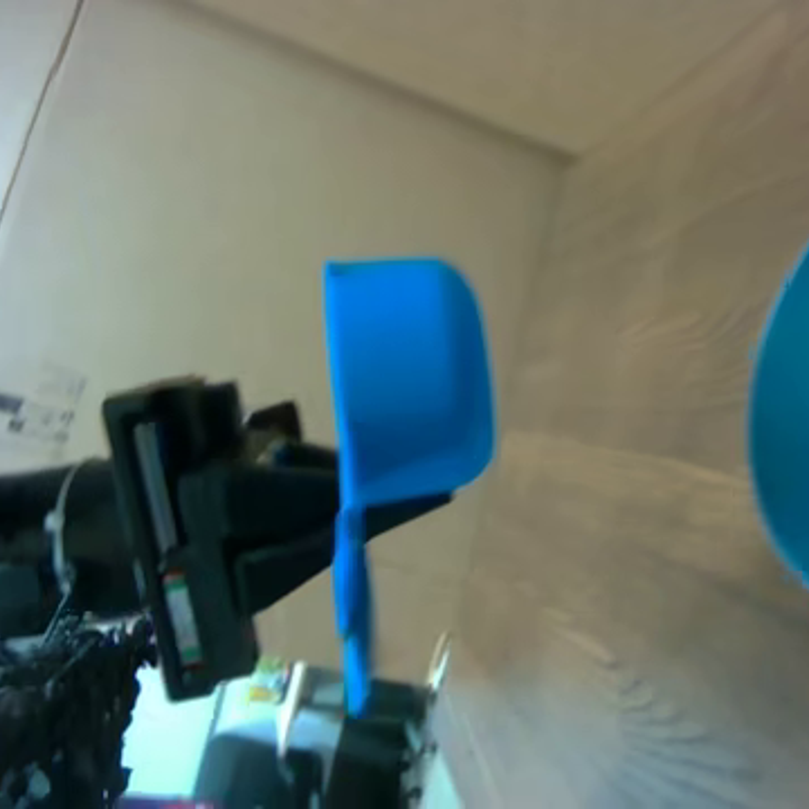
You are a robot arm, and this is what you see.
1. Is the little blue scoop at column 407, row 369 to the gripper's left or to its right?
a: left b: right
a: left
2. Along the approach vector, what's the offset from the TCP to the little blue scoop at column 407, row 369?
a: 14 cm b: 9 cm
a: 14 cm
